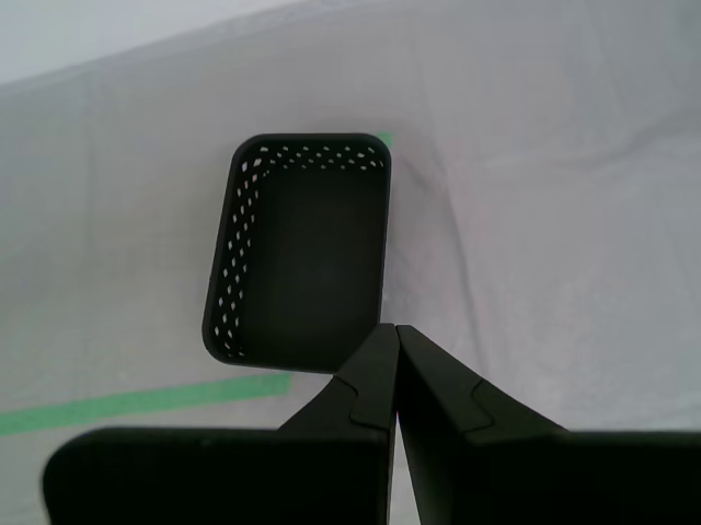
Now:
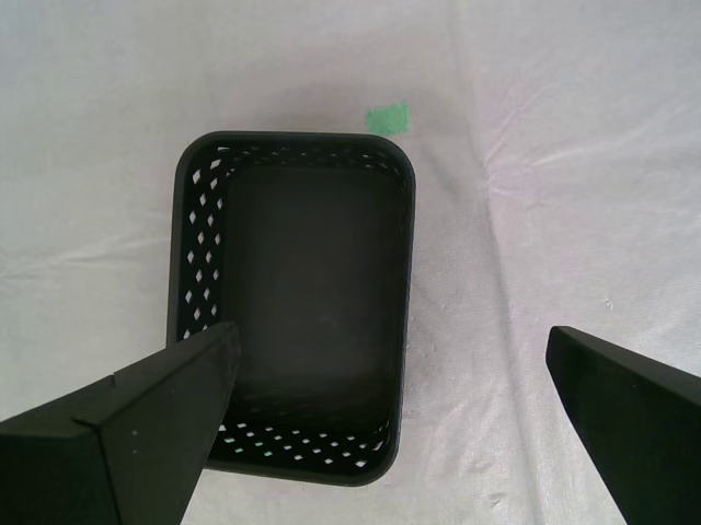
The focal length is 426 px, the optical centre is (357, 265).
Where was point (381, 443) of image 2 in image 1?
hidden
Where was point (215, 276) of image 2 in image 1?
[248, 244]
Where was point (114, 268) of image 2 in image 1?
[172, 244]
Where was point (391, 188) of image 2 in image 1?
[379, 184]
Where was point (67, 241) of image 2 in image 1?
[140, 226]
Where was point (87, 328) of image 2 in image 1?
[145, 289]
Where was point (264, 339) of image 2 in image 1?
[281, 293]
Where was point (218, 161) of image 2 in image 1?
[259, 160]
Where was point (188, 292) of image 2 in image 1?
[231, 243]
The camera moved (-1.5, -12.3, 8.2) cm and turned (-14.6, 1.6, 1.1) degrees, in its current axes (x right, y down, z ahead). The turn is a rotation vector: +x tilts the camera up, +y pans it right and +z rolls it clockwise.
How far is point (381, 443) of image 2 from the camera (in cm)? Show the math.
In image 1: hidden, so can't triangulate
Depth ≈ 25.7 cm
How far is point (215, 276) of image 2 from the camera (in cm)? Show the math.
In image 1: (248, 244)
Lens distortion: small
Without the rotation = (248, 244) rotated by (14.6, -1.6, -1.1) degrees = (228, 133)
Disparity in y = 133 - 276 = -143 px
Pixels from centre = 133 - 265 = -132 px
Depth = (focal length * move down - pixels from centre * move ahead) / disparity = (426 * (-12.3) - (-132) * 8.2) / (-143) = (-5239.8 - (-1082.4)) / (-143) = -4157.4 / (-143) = 29.1 cm
